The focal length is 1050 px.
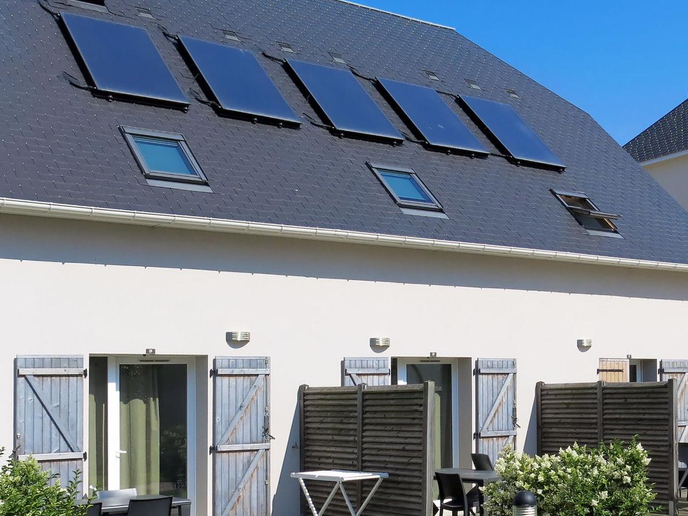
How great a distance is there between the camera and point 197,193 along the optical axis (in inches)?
449

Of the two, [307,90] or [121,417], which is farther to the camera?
[307,90]

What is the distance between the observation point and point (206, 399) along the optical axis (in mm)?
11212

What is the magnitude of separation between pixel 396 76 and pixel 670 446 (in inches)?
284

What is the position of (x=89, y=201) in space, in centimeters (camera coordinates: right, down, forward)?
(-244, -54, 1049)

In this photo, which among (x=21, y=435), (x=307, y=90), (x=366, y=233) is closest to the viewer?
(x=21, y=435)

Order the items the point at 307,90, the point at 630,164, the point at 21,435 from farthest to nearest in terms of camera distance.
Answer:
the point at 630,164 > the point at 307,90 > the point at 21,435

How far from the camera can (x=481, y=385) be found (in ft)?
42.9

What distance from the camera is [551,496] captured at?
9.15 m

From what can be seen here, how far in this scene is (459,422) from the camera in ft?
43.7

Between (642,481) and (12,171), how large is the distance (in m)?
6.56

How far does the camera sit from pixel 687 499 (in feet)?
48.4

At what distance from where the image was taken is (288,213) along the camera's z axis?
11.8 m

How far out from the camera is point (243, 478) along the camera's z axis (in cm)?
1126

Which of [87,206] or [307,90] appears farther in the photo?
[307,90]

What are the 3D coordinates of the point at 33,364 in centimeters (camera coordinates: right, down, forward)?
(-289, 100, 1019)

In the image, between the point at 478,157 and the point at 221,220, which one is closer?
the point at 221,220

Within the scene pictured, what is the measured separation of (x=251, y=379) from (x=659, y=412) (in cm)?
475

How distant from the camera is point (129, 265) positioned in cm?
1087

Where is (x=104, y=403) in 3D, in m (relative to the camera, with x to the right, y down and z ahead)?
(-2.41, 1.47, 10.90)

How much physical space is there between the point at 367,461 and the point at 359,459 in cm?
13

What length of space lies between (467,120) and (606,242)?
10.0 feet

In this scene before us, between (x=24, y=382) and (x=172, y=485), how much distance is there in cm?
205
